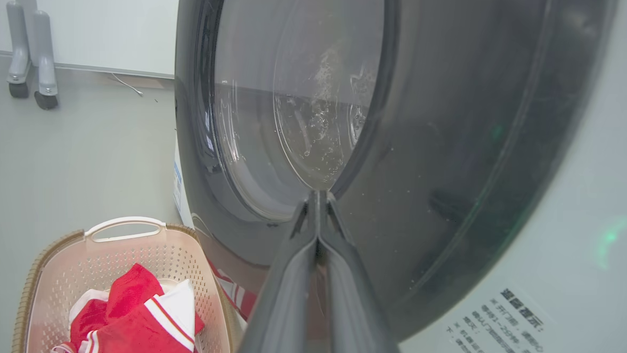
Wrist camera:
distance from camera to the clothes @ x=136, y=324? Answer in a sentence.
I'd estimate 0.251 m.

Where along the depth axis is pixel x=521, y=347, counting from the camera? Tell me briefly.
0.115 m.

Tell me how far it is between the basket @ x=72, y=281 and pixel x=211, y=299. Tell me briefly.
Estimated: 0.189 m.

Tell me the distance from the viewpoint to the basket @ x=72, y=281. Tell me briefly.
0.327 m, roughly.

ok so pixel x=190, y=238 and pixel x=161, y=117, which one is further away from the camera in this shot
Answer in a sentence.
I think pixel x=161, y=117.

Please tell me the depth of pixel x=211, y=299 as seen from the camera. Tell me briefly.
Close to 0.346 m.

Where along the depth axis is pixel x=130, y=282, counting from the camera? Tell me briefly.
0.371 m, roughly.

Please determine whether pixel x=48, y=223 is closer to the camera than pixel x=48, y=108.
Yep

